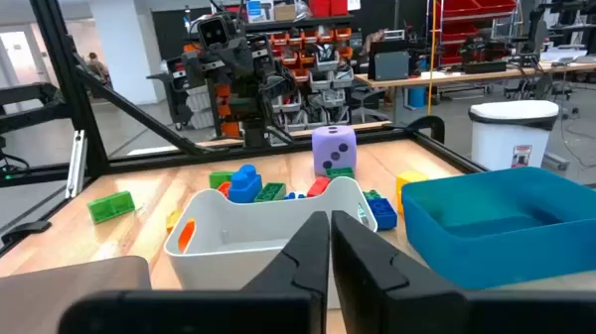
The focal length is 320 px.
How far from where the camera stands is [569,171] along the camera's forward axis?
2366 mm

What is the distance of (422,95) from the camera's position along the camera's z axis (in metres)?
4.36

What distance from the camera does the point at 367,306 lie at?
0.07 metres

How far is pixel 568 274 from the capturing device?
1.042 feet

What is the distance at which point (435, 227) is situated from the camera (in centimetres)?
31.5

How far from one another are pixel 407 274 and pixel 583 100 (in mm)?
5403

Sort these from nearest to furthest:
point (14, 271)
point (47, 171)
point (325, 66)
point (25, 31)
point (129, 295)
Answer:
1. point (129, 295)
2. point (14, 271)
3. point (47, 171)
4. point (325, 66)
5. point (25, 31)

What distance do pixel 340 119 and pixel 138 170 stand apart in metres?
1.83

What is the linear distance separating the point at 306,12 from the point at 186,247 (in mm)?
2179

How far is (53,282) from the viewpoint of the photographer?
0.27 meters

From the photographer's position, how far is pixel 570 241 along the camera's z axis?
0.974 feet

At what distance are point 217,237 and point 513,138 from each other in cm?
198.3

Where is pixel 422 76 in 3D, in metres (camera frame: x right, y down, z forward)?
(0.876, -0.635, 2.259)

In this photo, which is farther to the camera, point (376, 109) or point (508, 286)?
point (376, 109)

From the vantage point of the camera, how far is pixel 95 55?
4356 mm

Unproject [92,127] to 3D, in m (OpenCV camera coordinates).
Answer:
(-0.445, -0.086, 0.688)

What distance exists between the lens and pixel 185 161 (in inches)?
28.81

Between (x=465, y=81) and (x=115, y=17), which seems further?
(x=115, y=17)

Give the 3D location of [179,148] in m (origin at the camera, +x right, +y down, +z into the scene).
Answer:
(-0.268, -0.043, 0.723)

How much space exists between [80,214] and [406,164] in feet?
1.96

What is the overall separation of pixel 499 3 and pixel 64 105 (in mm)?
5418

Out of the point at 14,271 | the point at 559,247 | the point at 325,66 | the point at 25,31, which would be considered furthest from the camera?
the point at 25,31

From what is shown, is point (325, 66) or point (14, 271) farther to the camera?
point (325, 66)
